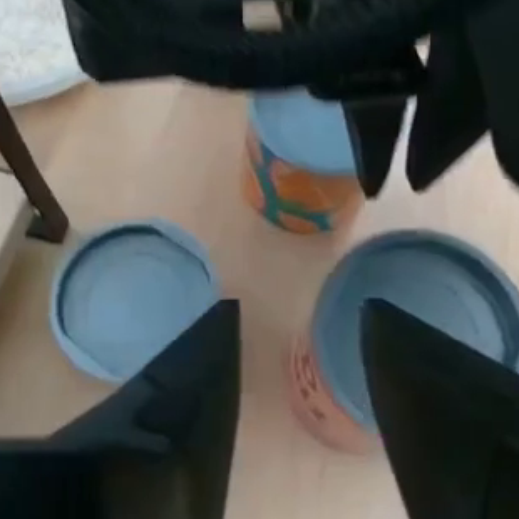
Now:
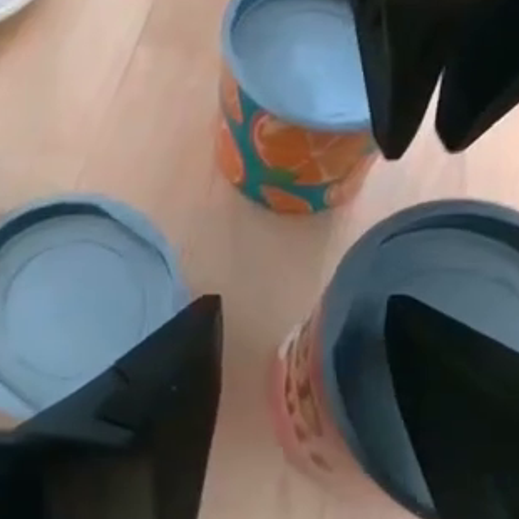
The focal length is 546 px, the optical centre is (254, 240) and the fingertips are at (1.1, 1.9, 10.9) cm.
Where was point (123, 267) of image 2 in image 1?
[173, 272]
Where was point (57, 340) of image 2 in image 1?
[130, 325]
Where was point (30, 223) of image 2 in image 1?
[105, 241]
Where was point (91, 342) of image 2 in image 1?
[154, 325]
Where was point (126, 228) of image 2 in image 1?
[176, 244]
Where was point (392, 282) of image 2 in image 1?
[365, 289]
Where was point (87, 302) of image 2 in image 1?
[148, 299]
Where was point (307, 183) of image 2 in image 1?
[313, 210]
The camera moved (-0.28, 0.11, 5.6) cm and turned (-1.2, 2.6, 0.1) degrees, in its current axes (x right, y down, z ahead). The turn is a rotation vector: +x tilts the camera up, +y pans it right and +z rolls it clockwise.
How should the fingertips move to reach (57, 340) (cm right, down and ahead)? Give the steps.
Match in image 1: (130, 325)
Lens distortion: small
Corrected for the turn = (130, 325) rotated by (1.2, -2.6, -0.1) degrees = (104, 314)
Disparity in x = 104 - 57 = 47 px
Pixels from centre = 104 - 254 = -150 px
Depth = (focal length * move right - pixels from centre * move ahead) / disparity = (546 * (-0.28) - (-150) * 5.6) / 47 = (-152.88 - (-840)) / 47 = 687.12 / 47 = 14.6 cm
Right of the camera = (x - centre x) * depth / focal length = (57 - 254) * 14.6 / 546 = -5.3 cm
Down from the camera = (y - centre y) * depth / focal length = (340 - 240) * 14.6 / 546 = 2.7 cm
From the fingertips = (right, down, depth) - fingertips = (-5.3, 2.7, 14.6) - (1.1, 1.9, 10.9) = (-6.4, 0.8, 3.7) cm
Would closing now pinch that exact spot? no
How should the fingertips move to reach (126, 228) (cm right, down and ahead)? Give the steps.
Match in image 1: (176, 244)
Lens distortion: small
Corrected for the turn = (176, 244) rotated by (1.2, -2.6, -0.1) degrees = (151, 233)
Disparity in x = 151 - 126 = 25 px
Pixels from centre = 151 - 254 = -103 px
Depth = (focal length * move right - pixels from centre * move ahead) / disparity = (546 * (-0.28) - (-103) * 5.6) / 25 = (-152.88 - (-576.8)) / 25 = 423.92 / 25 = 17.0 cm
Right of the camera = (x - centre x) * depth / focal length = (126 - 254) * 17.0 / 546 = -4.0 cm
Down from the camera = (y - centre y) * depth / focal length = (228 - 240) * 17.0 / 546 = -0.4 cm
From the fingertips = (right, down, depth) - fingertips = (-4.0, -0.4, 17.0) - (1.1, 1.9, 10.9) = (-5.1, -2.3, 6.1) cm
Would closing now pinch that exact spot? no
